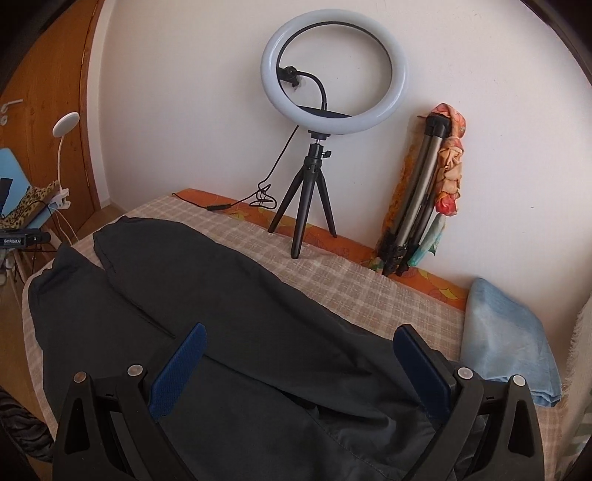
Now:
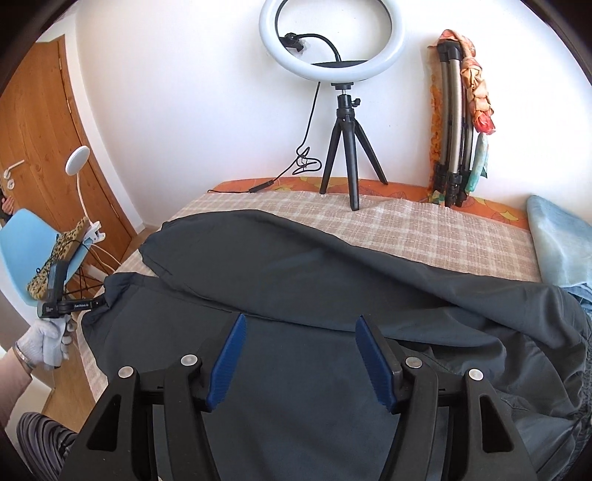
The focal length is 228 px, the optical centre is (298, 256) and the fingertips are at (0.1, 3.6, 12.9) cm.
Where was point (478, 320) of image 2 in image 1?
[376, 393]
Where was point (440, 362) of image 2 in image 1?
[320, 423]
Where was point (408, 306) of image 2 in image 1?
[310, 365]
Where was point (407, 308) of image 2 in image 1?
[308, 366]
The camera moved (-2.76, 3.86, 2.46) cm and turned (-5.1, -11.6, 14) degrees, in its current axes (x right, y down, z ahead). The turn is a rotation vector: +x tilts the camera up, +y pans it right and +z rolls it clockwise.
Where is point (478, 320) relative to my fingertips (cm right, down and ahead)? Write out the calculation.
In image 1: (376, 393)
Lens distortion: too large to triangulate
Depth ~ 17.9 cm
Right of the camera ~ 19.1 cm
Down from the camera ~ 6.8 cm
Offset = (right, down, depth) - fingertips = (19.1, 6.8, 17.9) - (0.1, 3.6, 12.9) = (19.0, 3.2, 5.0) cm
If I closed now, would that point be between the fingertips? no
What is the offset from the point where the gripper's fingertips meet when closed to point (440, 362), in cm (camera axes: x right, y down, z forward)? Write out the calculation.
In image 1: (320, 423)
Lens distortion: too large to triangulate
Depth ~ 15.0 cm
Right of the camera ~ 11.9 cm
Down from the camera ~ 8.9 cm
Offset = (right, down, depth) - fingertips = (11.9, 8.9, 15.0) - (0.1, 3.6, 12.9) = (11.8, 5.3, 2.1) cm
If I closed now, would that point be between the fingertips? no
